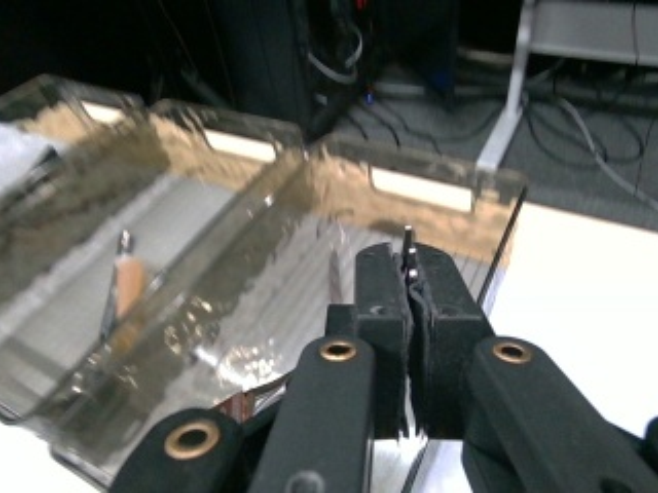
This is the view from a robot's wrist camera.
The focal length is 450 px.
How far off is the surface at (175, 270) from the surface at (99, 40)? 114.7 centimeters.
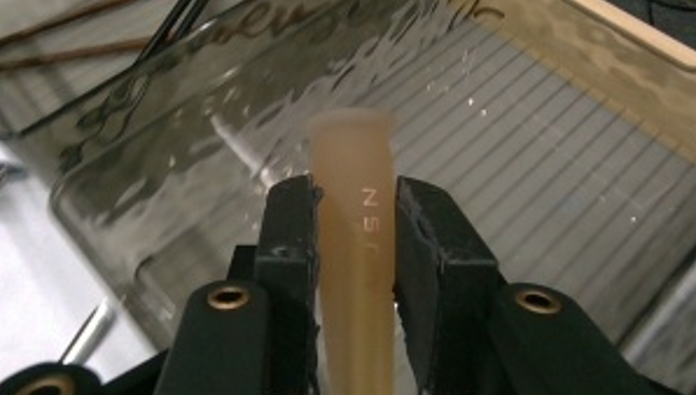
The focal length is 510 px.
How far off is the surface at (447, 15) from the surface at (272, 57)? 12.9 centimeters.
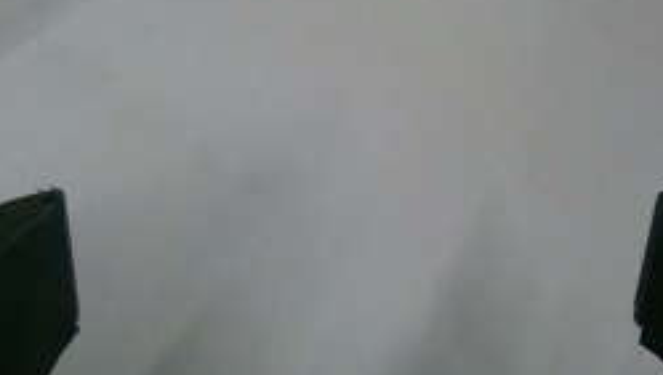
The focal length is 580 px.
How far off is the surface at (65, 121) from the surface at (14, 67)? 2.5 centimeters.
